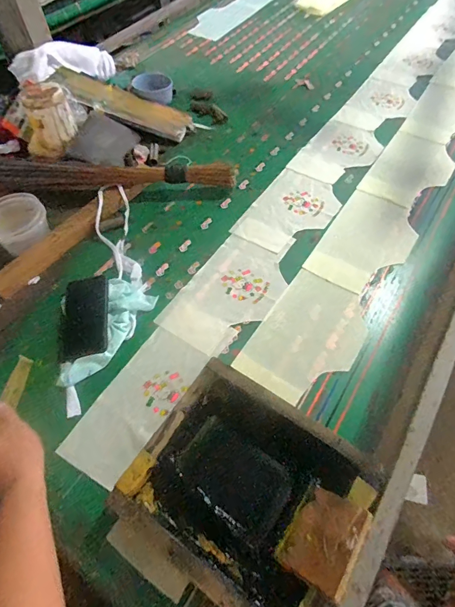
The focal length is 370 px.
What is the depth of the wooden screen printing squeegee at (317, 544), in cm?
45.2
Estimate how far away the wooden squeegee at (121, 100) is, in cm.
98.8
